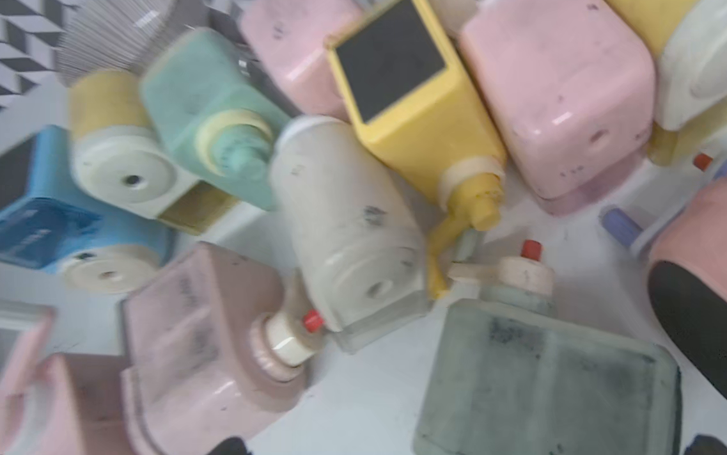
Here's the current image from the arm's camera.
camera-to-point at x=226, y=165 distance: 8.5 in
camera-to-grey-green sharpener at x=544, y=415 distance: 5.2 in
camera-to-point at x=164, y=140 distance: 8.7 in
